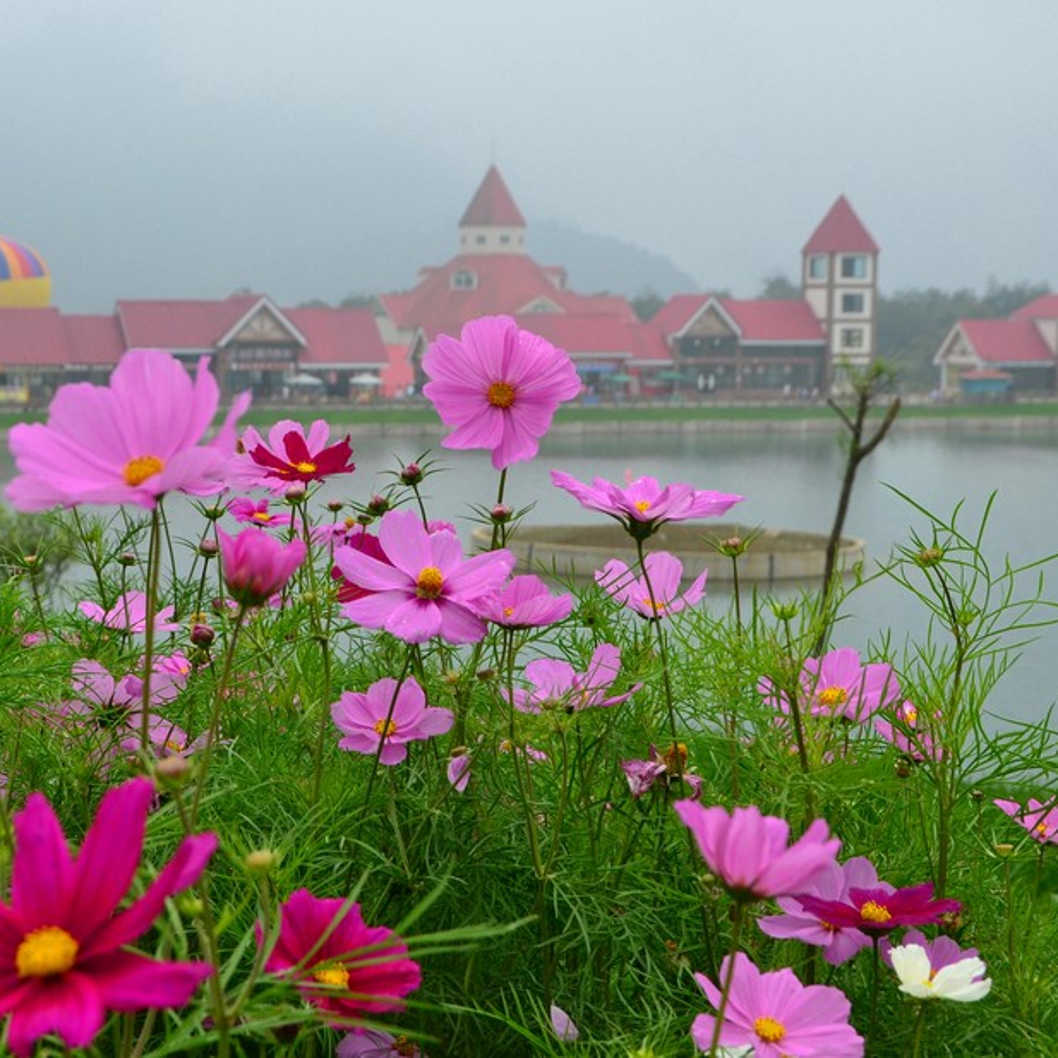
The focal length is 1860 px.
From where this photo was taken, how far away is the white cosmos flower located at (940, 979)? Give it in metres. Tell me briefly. It's 1.002 m away.
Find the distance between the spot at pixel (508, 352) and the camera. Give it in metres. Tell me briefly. Estimated at 1.044 m.
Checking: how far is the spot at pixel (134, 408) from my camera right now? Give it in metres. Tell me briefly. It's about 0.993 m away.
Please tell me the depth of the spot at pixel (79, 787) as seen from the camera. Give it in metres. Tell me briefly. It's about 1.039 m away.
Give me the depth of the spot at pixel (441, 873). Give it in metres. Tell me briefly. I'd estimate 1.025 m.
